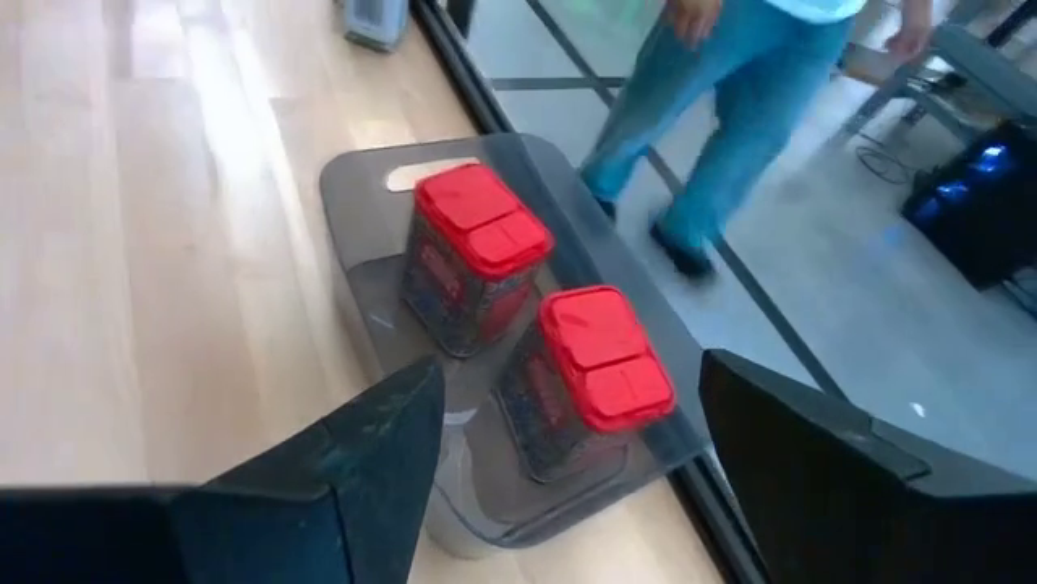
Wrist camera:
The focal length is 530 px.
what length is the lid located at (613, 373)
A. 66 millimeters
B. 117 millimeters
A. 66 millimeters
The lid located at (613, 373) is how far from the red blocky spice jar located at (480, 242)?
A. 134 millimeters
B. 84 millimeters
B. 84 millimeters
